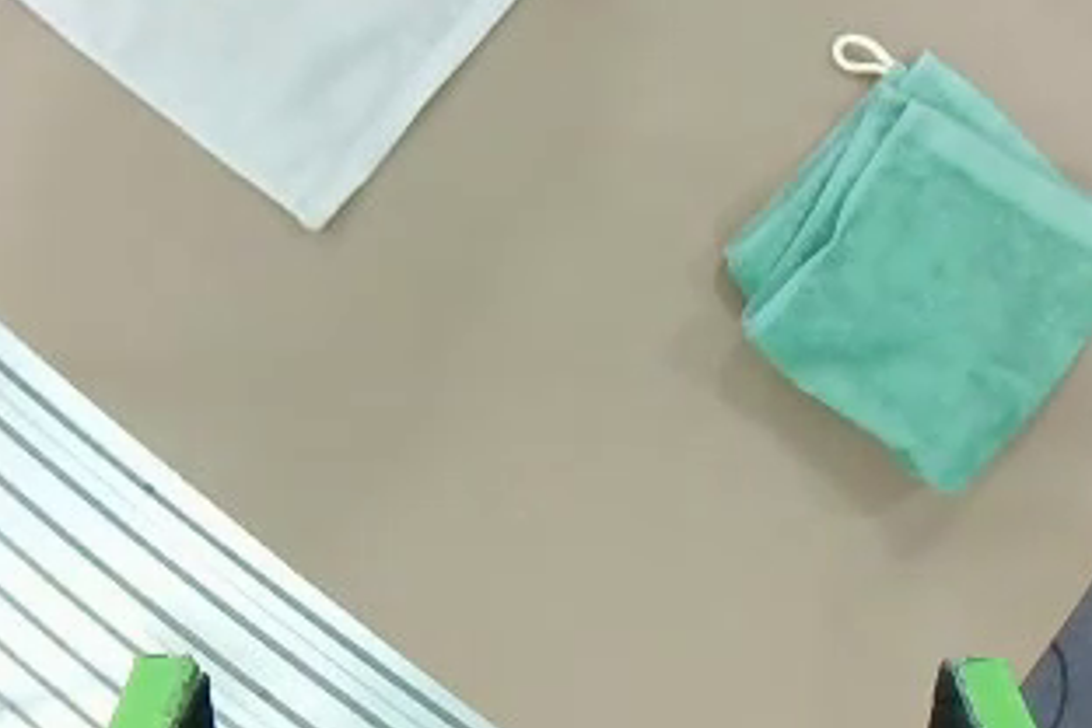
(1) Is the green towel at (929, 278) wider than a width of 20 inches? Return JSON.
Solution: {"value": false}
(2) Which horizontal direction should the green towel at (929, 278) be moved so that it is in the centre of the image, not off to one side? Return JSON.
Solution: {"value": "left"}
